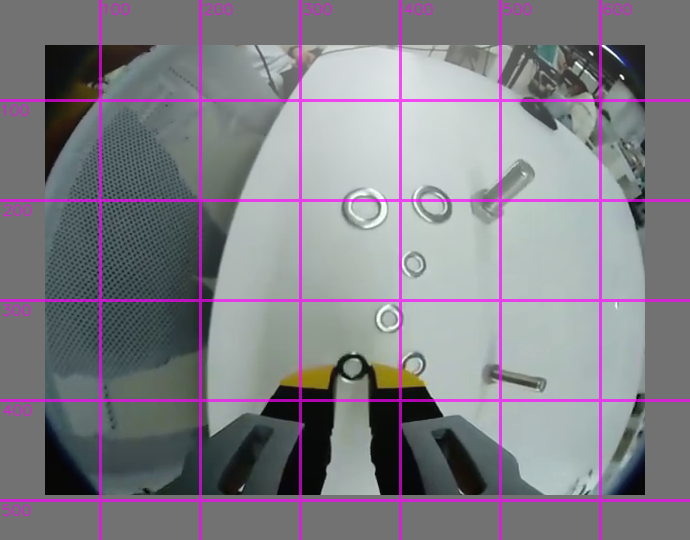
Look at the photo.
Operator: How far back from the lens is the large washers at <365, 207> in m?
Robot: That's 0.163 metres.
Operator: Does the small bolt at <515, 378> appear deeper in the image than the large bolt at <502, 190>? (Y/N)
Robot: N
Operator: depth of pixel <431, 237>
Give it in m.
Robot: It's 0.157 metres away.
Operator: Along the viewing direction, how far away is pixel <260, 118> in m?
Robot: I'd estimate 0.206 metres.
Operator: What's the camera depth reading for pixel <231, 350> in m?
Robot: Looks like 0.138 metres.
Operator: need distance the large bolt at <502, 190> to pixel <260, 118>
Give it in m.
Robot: Approximately 0.270 metres.
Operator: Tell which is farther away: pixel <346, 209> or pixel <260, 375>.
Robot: Pixel <346, 209>, by depth.
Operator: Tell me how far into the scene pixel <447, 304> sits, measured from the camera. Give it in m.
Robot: Somewhere near 0.145 metres.
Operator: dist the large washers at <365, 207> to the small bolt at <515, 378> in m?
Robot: Estimated: 0.169 metres.
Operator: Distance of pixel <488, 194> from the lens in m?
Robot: Roughly 0.145 metres from the viewpoint.
